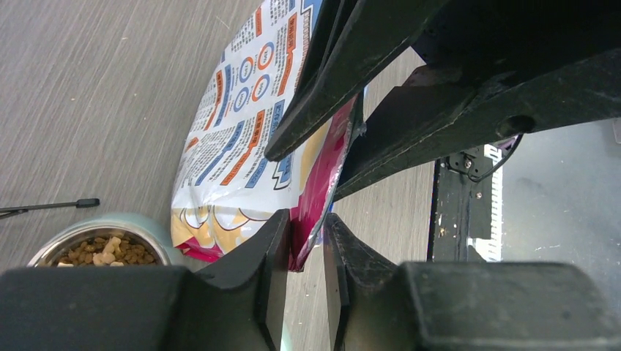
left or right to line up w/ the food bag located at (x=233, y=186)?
left

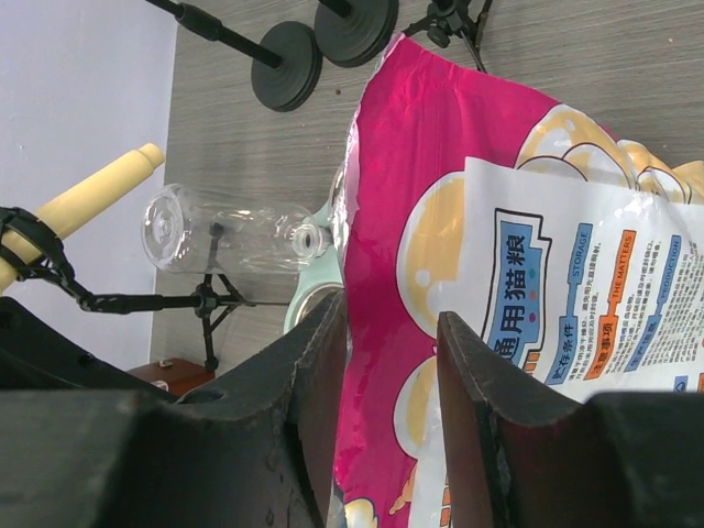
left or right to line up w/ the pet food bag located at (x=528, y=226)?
right

